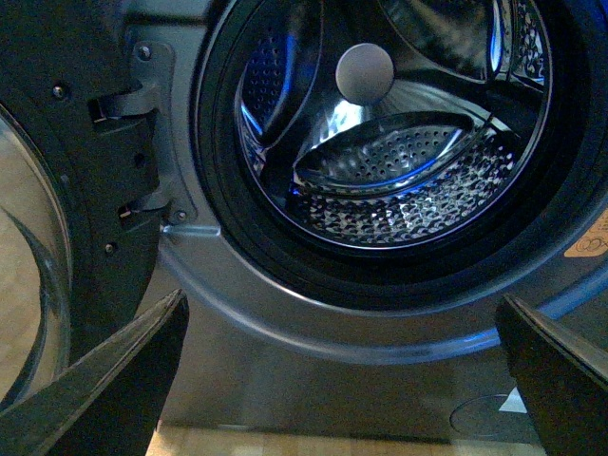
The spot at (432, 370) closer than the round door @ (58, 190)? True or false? False.
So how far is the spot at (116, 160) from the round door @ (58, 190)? Approx. 5.0 cm.
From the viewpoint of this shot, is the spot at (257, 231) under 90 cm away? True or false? True.
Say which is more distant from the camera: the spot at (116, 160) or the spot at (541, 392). The spot at (116, 160).
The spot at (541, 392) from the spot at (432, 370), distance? Approx. 42.4 cm.
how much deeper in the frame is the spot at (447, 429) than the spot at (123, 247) Approx. 24.1 cm.
